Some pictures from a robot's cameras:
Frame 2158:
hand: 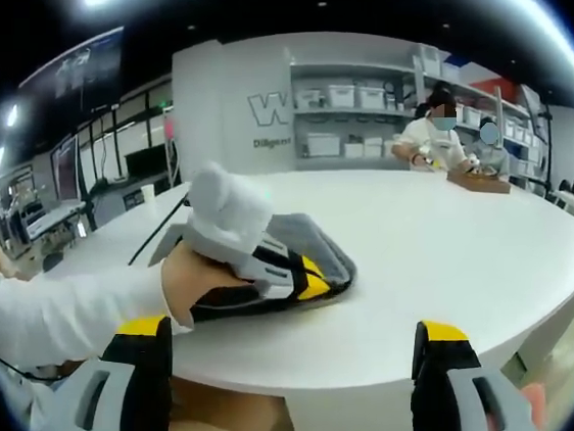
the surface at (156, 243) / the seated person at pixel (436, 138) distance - 1.66 m
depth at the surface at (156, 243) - 0.47 m
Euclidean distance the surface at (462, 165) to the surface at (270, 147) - 2.29 m
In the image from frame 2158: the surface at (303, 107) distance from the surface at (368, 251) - 2.18 m
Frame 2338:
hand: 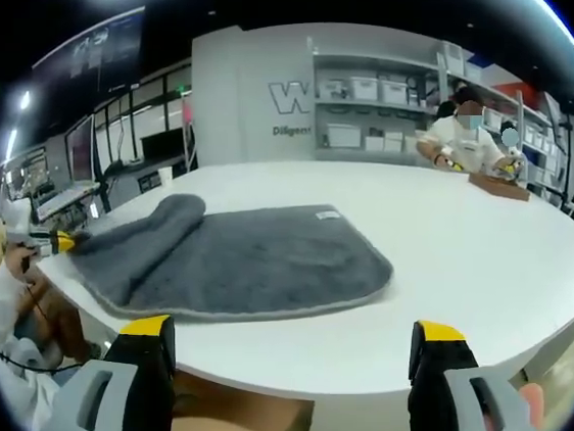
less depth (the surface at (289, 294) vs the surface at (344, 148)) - The surface at (289, 294)
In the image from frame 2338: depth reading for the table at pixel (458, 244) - 0.33 m
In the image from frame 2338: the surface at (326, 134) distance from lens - 2.42 m
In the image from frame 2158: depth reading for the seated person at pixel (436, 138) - 1.18 m
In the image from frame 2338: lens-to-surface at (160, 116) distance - 3.22 m
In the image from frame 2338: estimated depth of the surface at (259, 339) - 0.20 m
